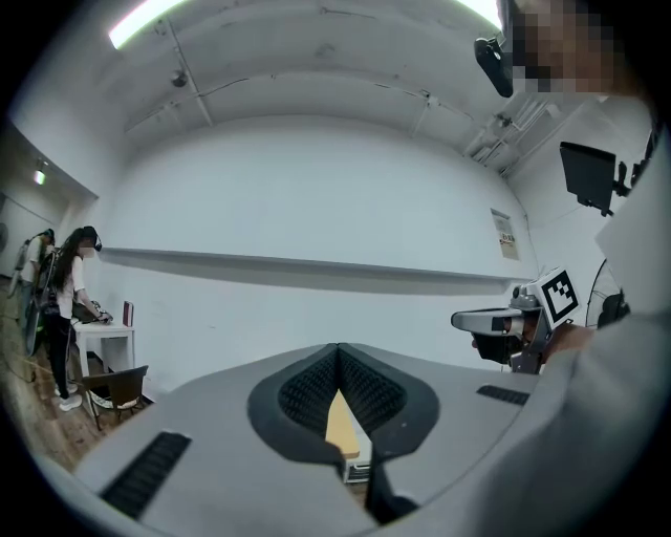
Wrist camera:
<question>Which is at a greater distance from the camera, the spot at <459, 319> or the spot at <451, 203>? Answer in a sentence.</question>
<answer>Seen from the camera, of the spot at <459, 319> and the spot at <451, 203> the further one is the spot at <451, 203>.</answer>
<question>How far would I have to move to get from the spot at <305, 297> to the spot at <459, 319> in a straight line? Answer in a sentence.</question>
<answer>The actual distance between the spot at <305, 297> and the spot at <459, 319> is close to 947 mm.</answer>
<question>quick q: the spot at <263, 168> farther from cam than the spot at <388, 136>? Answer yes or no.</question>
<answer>no</answer>
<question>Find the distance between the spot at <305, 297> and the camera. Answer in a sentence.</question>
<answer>In camera coordinates, the spot at <305, 297> has a depth of 1044 mm.</answer>
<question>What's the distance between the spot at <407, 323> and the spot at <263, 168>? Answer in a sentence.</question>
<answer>The distance of the spot at <407, 323> from the spot at <263, 168> is about 1620 mm.</answer>
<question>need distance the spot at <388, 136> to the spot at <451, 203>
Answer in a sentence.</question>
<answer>A string stretched from the spot at <388, 136> to the spot at <451, 203> would measure 940 mm.</answer>
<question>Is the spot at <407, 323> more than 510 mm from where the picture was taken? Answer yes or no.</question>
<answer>yes</answer>
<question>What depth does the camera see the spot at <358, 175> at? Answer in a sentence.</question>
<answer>By my estimate, the spot at <358, 175> is 1132 mm from the camera.</answer>
